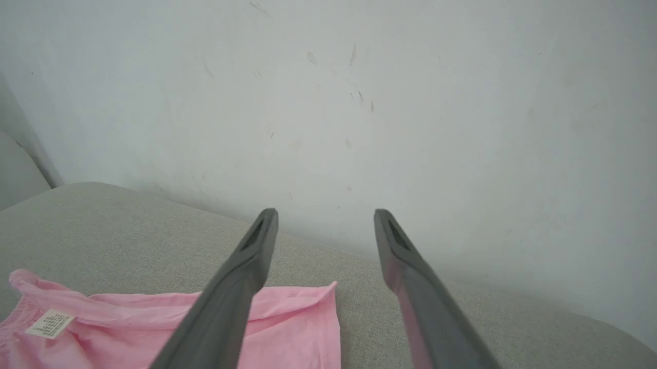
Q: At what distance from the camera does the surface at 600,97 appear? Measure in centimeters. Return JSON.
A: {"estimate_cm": 28.4}
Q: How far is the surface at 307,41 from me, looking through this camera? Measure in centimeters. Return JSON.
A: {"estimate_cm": 36.6}
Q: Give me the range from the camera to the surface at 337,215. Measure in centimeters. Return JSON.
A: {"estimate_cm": 47.6}
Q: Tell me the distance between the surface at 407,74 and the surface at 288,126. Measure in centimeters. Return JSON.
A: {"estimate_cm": 20.2}
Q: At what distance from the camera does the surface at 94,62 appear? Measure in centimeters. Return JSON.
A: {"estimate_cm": 51.3}
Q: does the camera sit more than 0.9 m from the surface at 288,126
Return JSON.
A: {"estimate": false}
